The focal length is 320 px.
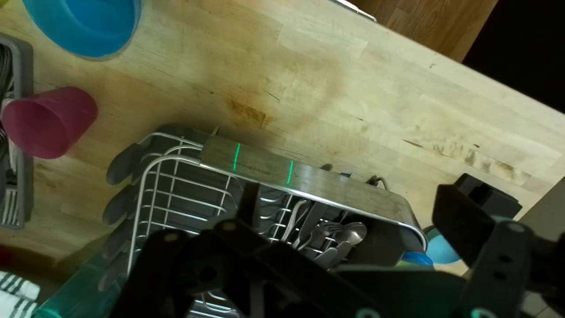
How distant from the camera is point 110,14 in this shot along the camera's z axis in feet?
1.28

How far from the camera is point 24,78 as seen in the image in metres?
0.41

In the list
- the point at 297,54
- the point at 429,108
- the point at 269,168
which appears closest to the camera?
the point at 269,168

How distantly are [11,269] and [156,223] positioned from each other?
0.38 metres

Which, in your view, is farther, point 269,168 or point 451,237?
point 269,168

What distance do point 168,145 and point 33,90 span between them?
0.679 feet

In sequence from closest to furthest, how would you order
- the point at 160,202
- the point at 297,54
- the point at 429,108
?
the point at 297,54 < the point at 429,108 < the point at 160,202

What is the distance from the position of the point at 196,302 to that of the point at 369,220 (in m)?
0.32

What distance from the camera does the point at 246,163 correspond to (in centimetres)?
37.4

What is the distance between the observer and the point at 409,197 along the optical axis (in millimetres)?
513

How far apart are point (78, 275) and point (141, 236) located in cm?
12.4

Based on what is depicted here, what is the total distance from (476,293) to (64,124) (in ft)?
1.41

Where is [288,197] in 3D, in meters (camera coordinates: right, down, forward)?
(0.006, 0.053, 0.461)

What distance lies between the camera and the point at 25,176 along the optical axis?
18.63 inches

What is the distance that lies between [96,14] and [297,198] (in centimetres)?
34.1

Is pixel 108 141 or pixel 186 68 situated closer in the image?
pixel 186 68

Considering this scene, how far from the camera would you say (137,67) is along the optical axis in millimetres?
422

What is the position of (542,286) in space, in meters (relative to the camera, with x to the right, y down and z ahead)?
(0.090, 0.044, 0.113)

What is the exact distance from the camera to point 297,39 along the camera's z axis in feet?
1.31

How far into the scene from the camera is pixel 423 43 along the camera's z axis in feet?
4.16

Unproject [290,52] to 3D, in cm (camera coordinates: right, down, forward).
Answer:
(0.7, -13.5, 40.6)

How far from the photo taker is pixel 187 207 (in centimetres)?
47.6

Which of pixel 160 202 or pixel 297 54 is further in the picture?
pixel 160 202
